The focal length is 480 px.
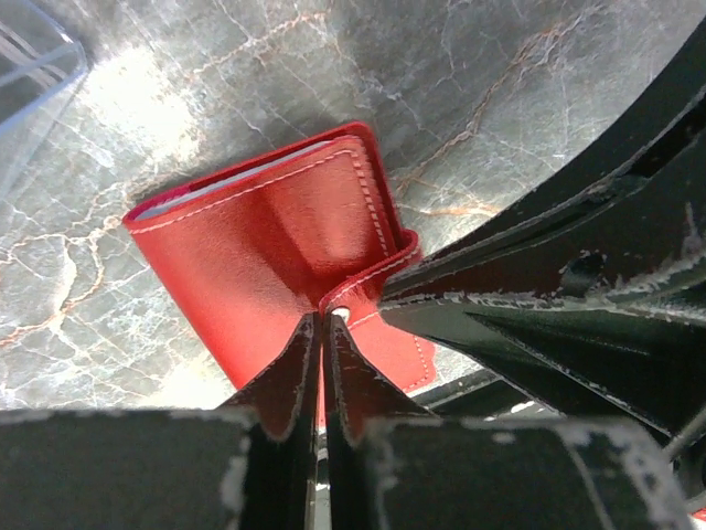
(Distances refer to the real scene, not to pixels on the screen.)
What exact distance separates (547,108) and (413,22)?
2.04 inches

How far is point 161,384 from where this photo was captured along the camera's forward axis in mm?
188

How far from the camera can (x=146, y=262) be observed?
0.516 ft

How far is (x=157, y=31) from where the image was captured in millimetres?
122

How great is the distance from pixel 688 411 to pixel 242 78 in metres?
0.13

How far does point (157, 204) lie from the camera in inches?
5.61

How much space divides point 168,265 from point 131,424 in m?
0.12

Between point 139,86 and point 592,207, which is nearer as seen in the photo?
point 592,207

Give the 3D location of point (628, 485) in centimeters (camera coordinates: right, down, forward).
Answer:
(1.8, 1.4, 3.2)

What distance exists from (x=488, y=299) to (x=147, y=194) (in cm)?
10.6

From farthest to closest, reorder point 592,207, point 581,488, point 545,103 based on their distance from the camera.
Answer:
point 545,103 → point 592,207 → point 581,488

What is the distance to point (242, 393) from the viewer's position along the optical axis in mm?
87

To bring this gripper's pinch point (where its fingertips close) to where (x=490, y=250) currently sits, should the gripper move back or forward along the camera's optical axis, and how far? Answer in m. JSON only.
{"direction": "back", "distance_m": 0.038}

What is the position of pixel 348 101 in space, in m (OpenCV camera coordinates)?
(-0.002, -0.048, 0.140)

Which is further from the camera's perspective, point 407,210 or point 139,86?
point 407,210

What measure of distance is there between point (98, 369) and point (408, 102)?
149mm

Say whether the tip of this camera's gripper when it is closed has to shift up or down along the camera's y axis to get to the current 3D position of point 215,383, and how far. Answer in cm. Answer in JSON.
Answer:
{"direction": "down", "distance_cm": 2.9}

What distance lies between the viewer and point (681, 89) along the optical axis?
0.07 m

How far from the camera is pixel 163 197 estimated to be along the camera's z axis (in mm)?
144

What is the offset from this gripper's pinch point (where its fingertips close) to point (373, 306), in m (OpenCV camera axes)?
(0.016, -0.005, 0.011)

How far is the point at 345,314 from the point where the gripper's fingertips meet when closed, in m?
0.01

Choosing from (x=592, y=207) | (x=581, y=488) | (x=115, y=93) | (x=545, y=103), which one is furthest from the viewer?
(x=545, y=103)

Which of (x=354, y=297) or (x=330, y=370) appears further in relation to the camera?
(x=354, y=297)

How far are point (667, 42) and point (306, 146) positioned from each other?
0.11 meters

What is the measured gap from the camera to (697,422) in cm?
8.6

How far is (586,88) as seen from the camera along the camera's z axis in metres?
0.15

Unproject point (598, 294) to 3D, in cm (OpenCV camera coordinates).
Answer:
(3.7, 0.4, 7.4)
